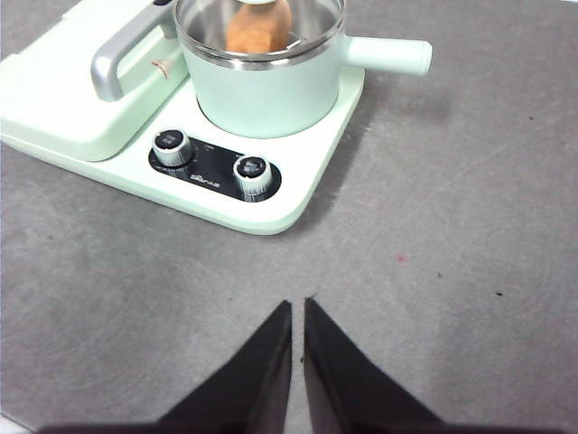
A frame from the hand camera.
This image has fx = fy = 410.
Which would the camera see as farther away: the spot at (149, 119) or the spot at (377, 318)? Return JSON.
Answer: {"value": "spot at (149, 119)"}
Where in the image can you see the potato? Return JSON.
Answer: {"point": [257, 25]}
Does the gap between the lens and the spot at (546, 393) exceed 70 cm? Return JSON.
Answer: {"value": false}
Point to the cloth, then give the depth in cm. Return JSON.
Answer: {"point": null, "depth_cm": null}
